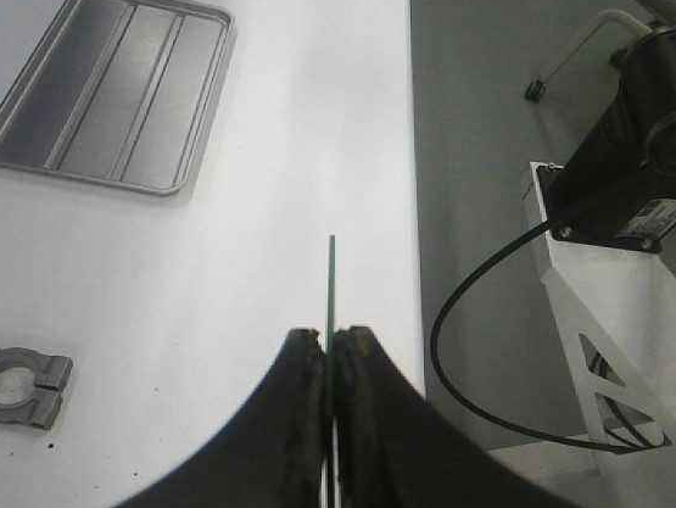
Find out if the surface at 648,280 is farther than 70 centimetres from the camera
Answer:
nope
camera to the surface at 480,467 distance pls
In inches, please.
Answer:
approximately 2.8 inches
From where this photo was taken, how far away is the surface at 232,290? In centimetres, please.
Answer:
approximately 40.6 centimetres
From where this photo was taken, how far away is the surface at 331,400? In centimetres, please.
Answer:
approximately 11.3 centimetres
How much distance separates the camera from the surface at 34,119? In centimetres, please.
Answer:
approximately 45.1 centimetres
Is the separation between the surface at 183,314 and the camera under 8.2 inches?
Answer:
nope
